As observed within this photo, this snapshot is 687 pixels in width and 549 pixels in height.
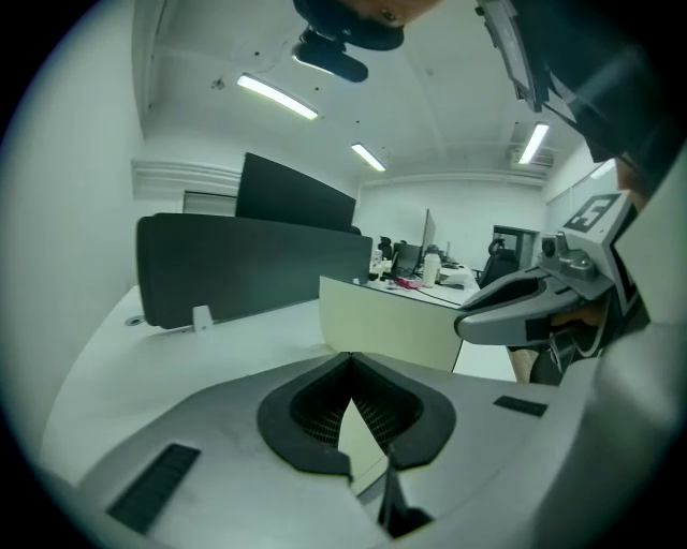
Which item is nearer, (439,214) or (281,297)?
(281,297)

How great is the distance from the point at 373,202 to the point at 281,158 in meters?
2.717

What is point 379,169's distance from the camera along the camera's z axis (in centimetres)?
339.9

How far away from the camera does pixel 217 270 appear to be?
31.0 cm

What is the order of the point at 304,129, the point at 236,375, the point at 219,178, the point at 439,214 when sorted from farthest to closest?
1. the point at 439,214
2. the point at 304,129
3. the point at 219,178
4. the point at 236,375

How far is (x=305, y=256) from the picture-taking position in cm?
50.3

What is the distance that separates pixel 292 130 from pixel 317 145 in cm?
73.3

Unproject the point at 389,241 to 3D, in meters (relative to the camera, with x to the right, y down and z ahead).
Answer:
(0.800, -0.627, 3.025)

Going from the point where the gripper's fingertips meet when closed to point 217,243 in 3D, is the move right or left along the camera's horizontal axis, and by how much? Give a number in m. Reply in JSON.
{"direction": "left", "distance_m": 0.296}

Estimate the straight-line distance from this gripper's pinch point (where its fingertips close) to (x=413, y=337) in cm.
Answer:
8.5

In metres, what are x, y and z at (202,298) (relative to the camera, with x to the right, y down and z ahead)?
(-0.327, 0.055, 0.291)

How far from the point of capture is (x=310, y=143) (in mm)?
3055

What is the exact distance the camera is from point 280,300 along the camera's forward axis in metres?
0.467

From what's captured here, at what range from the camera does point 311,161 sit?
10.629 feet

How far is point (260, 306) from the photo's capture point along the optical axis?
41.6 centimetres

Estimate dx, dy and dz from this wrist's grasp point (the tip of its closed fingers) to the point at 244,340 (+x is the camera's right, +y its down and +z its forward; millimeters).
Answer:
(-226, 87, 185)

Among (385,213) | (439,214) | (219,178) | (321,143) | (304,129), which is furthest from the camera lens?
(385,213)

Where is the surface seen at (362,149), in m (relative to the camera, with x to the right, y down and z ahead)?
(0.281, -2.375, 2.624)

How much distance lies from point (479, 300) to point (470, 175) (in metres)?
4.438

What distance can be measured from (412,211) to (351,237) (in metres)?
3.951

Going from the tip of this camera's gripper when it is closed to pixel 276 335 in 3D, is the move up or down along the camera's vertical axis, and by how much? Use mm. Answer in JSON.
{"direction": "down", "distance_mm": 84}

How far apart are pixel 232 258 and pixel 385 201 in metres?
4.627

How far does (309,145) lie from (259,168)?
3.805m

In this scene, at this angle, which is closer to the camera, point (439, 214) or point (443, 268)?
point (443, 268)

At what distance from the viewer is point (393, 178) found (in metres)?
3.877

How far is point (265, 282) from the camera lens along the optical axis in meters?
0.415

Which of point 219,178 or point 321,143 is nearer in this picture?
point 219,178
